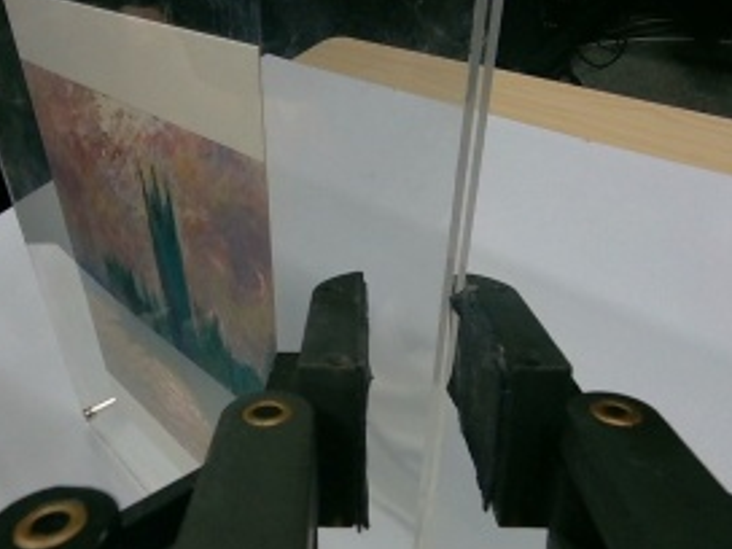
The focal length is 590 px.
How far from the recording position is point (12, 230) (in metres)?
0.52

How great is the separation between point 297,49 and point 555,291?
28.9 cm

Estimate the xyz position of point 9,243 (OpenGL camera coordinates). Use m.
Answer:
(-0.313, 0.027, -0.507)

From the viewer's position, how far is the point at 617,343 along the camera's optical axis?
1.053ft

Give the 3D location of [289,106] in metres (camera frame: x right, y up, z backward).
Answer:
(-0.014, 0.031, -0.110)

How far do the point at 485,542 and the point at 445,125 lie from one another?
0.23 m

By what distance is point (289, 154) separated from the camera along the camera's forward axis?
11.7 centimetres

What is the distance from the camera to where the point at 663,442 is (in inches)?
2.56

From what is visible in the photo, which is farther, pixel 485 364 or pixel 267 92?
pixel 267 92

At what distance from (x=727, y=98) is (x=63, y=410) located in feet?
5.59

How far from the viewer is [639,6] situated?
6.226ft

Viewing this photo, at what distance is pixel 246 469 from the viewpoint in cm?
5.8

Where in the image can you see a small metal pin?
(98, 407)

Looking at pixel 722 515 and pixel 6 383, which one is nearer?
pixel 722 515

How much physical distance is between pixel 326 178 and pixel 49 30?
5.14 inches

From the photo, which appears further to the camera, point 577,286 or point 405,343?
point 577,286

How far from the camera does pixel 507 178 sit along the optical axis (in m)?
0.44

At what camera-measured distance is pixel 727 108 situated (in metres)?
1.49
